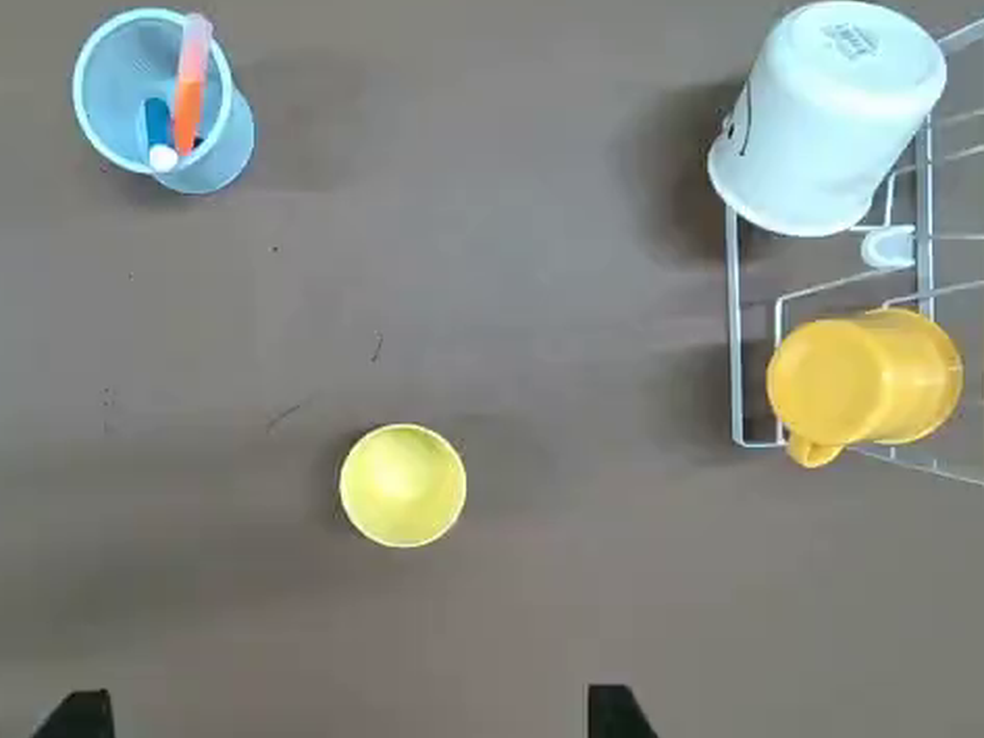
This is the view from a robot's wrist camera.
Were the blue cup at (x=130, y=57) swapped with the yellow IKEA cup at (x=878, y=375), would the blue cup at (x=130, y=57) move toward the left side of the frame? No.
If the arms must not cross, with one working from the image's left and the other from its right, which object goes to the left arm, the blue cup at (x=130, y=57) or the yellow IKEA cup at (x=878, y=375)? The blue cup.
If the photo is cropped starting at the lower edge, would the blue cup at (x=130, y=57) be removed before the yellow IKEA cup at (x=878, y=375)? No.
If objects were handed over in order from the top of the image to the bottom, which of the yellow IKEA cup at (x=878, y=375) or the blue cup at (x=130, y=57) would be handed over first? The blue cup.
